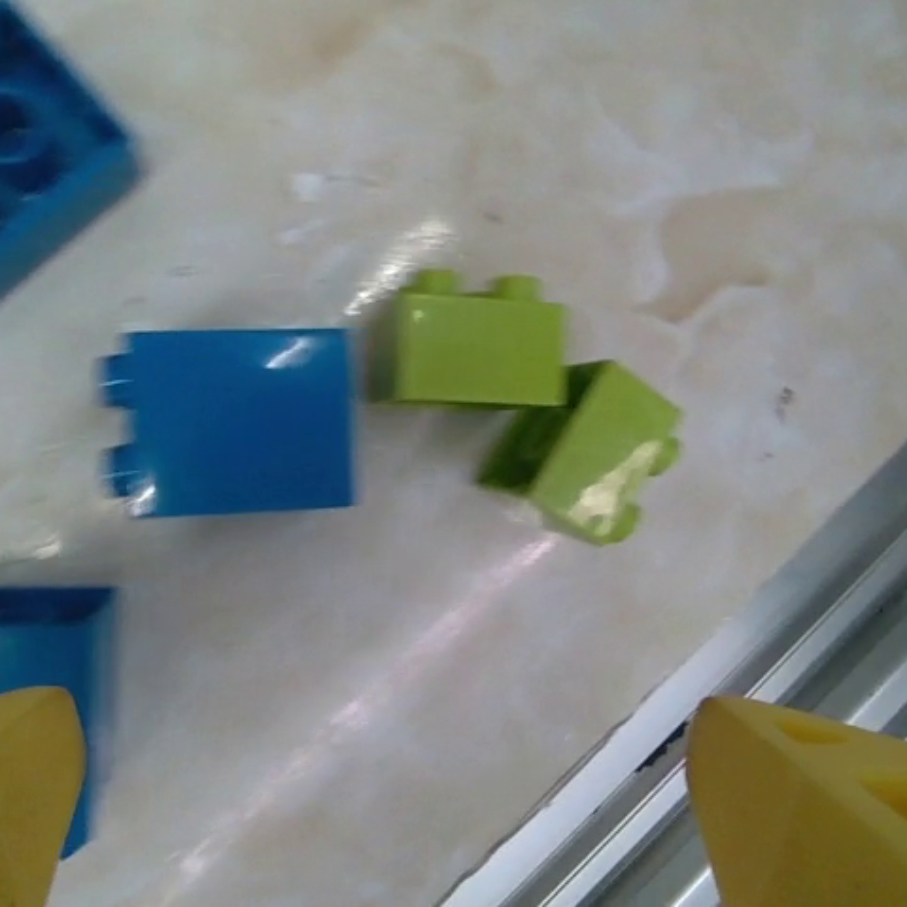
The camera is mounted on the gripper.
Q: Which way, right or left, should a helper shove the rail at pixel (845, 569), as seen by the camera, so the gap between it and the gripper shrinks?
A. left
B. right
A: A. left
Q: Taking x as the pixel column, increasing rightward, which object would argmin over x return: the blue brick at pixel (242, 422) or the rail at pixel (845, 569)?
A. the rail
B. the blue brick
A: B. the blue brick
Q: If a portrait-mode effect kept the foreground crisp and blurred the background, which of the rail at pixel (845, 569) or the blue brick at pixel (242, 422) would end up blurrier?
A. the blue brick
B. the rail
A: B. the rail
